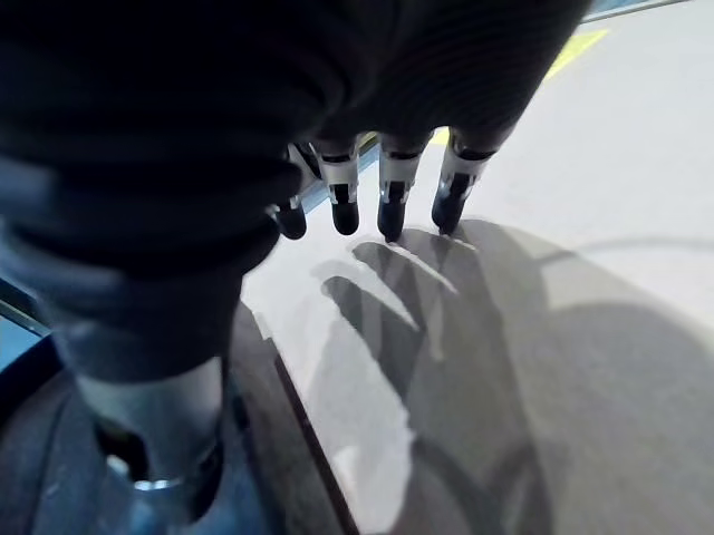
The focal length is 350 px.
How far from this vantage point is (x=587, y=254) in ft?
0.391

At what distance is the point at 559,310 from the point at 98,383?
12.2 centimetres

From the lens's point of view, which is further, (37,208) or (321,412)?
(321,412)

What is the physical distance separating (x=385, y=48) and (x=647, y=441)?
0.324 ft

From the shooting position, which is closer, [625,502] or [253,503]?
[625,502]

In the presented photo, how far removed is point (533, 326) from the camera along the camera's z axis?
113mm

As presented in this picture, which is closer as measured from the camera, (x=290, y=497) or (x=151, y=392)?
(x=151, y=392)

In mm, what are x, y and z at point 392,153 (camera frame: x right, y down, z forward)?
(19, -49, 130)

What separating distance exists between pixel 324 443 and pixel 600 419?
0.279 ft

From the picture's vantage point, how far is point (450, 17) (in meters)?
0.066

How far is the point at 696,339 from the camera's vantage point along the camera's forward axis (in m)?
0.086

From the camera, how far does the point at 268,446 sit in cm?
13.2

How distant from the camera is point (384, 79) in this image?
77mm

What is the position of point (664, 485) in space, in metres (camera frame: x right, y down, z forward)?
(0.066, 0.041, 0.070)

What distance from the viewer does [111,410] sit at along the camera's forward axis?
0.211 feet

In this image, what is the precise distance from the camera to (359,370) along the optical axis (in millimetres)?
141

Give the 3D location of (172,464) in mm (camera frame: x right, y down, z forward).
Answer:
(-38, 40, 80)

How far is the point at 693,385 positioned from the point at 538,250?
0.208 feet

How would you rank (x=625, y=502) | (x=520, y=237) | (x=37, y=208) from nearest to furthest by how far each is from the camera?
1. (x=37, y=208)
2. (x=625, y=502)
3. (x=520, y=237)

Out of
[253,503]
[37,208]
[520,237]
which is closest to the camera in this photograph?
[37,208]

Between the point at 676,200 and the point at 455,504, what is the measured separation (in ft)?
0.389

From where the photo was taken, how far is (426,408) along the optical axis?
0.115 m

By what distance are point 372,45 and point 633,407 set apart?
98mm
